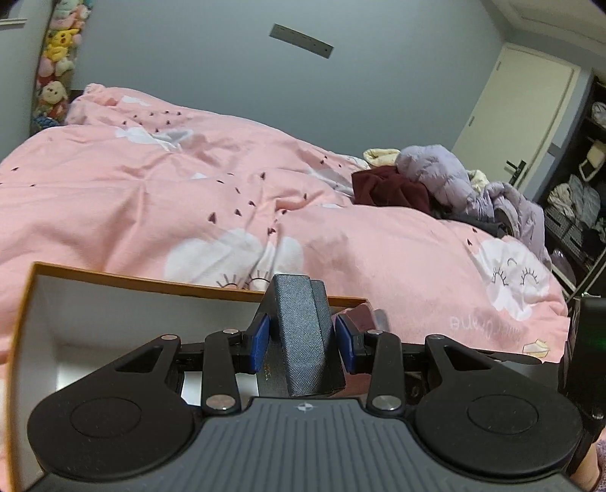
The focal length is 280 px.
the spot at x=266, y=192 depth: 0.48 meters.
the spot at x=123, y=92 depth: 0.69 meters.
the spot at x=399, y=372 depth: 0.07 meters.
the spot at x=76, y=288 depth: 0.14 meters.
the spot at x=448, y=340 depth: 0.09 meters.
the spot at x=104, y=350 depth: 0.20 meters.
